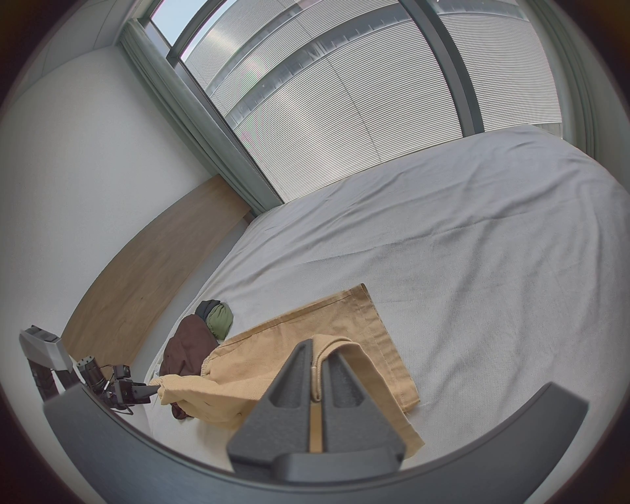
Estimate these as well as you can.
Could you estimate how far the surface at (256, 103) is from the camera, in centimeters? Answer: 86.8 cm
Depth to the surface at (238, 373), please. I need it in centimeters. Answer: 30.5 cm
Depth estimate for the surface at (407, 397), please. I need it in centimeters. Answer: 14.5 cm
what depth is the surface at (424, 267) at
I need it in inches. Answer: 11.3 in
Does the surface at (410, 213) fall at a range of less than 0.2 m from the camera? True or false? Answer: false
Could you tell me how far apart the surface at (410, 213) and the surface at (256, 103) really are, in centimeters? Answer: 117.8 cm
